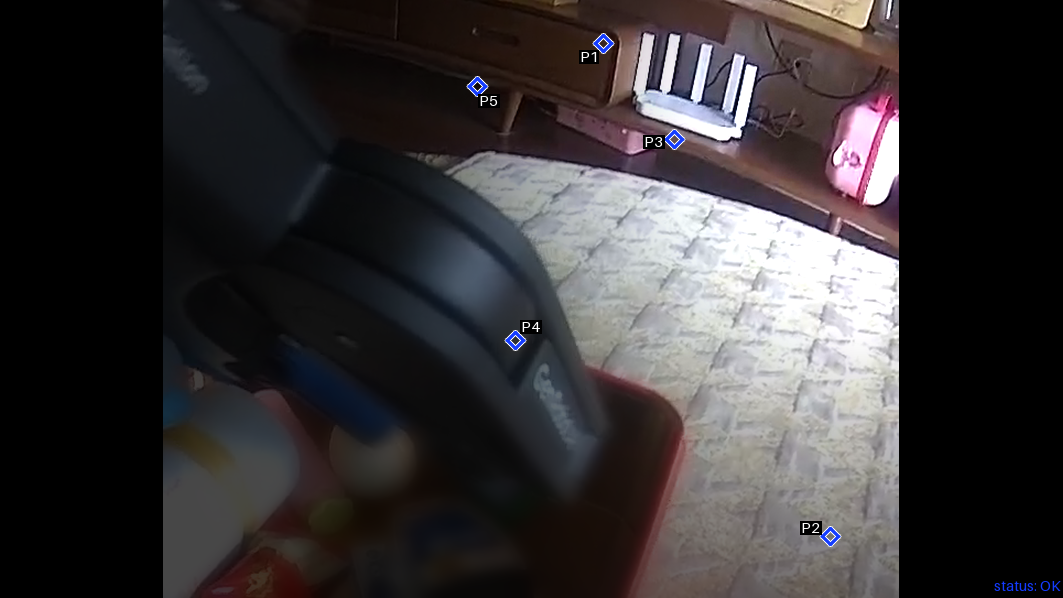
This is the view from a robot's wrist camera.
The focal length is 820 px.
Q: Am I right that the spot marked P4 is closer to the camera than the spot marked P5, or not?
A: yep
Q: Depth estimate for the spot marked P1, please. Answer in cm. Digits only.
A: 171.7
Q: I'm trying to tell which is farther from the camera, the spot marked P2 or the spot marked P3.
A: spot marked P3
